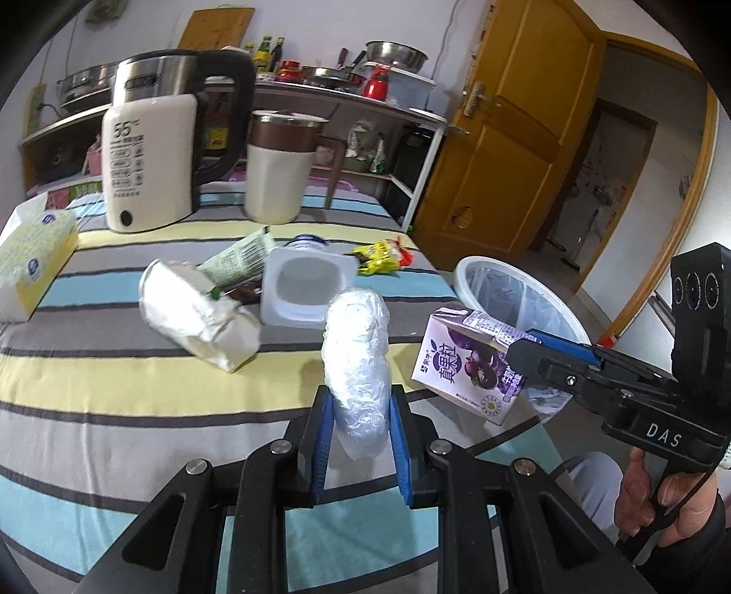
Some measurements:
Between pixel (x=406, y=157) and pixel (x=260, y=218), which is nearer the lens?
[1] pixel (x=260, y=218) [2] pixel (x=406, y=157)
[1]
what is distance of pixel (x=372, y=525) to the camera
[1] 3in [2] 5in
[2]
Which lies at the greater depth: pixel (x=512, y=193) or pixel (x=337, y=551)?
[1] pixel (x=512, y=193) [2] pixel (x=337, y=551)
[1]
